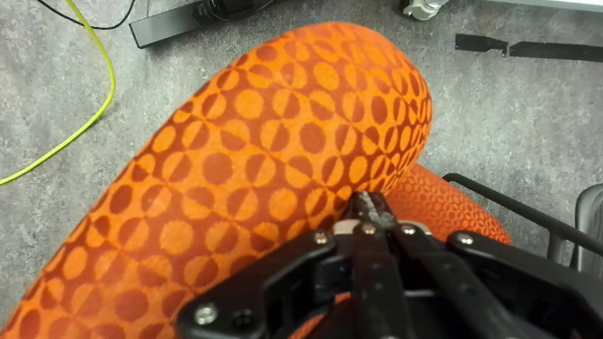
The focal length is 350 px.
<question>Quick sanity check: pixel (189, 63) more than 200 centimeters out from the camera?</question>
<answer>No</answer>
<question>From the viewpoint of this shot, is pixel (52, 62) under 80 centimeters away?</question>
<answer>No</answer>
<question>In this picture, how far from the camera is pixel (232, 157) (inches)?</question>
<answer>Pixel (232, 157) lies at roughly 5.5 inches from the camera.</answer>
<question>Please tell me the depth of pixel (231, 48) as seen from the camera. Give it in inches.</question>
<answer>Pixel (231, 48) sits 40.3 inches from the camera.</answer>
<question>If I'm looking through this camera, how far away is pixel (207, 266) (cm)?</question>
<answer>Looking through the camera, pixel (207, 266) is about 13.4 centimeters away.</answer>
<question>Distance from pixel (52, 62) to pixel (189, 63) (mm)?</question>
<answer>The real-world distance between pixel (189, 63) and pixel (52, 62) is approximately 386 millimeters.</answer>
